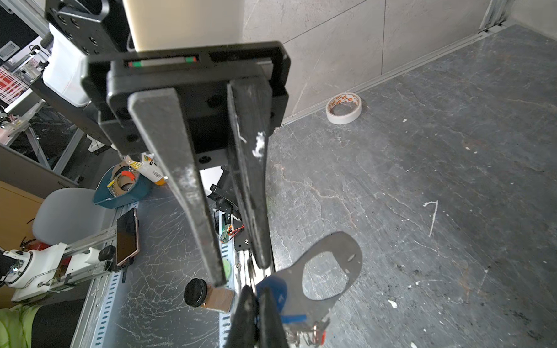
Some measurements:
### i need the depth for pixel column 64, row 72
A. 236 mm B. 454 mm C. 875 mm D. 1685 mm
A

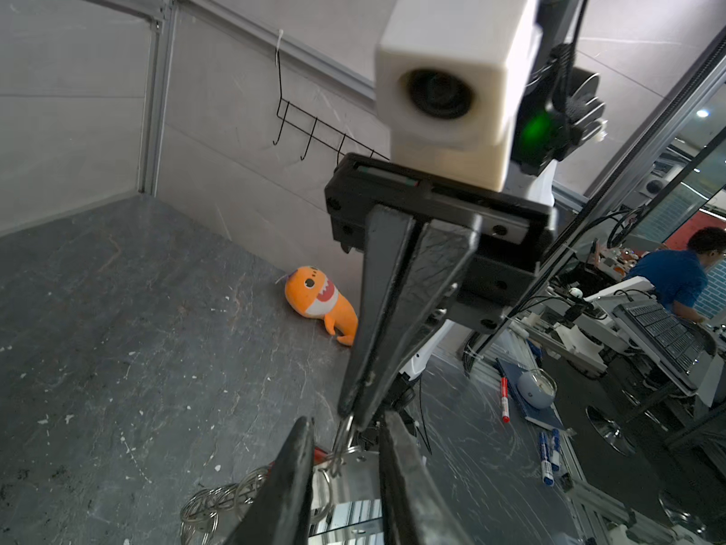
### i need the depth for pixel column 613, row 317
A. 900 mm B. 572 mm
B

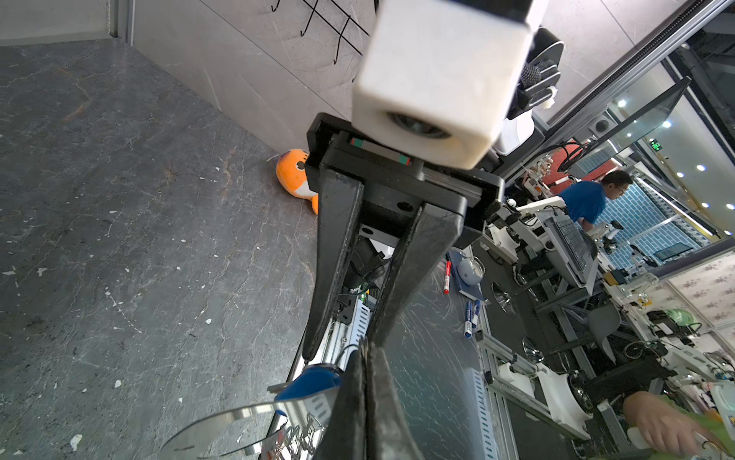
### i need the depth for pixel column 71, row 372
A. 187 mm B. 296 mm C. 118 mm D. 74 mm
B

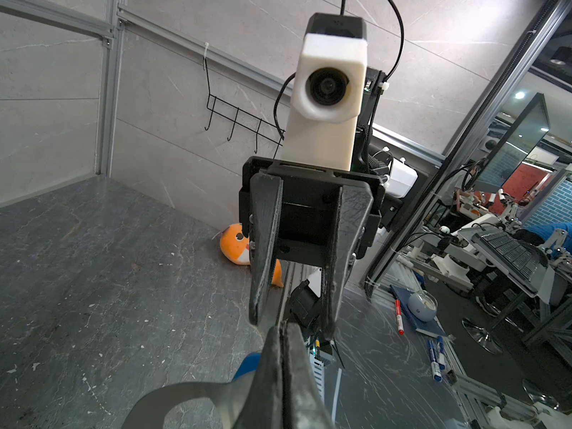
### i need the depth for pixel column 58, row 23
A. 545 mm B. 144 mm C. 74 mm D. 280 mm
A

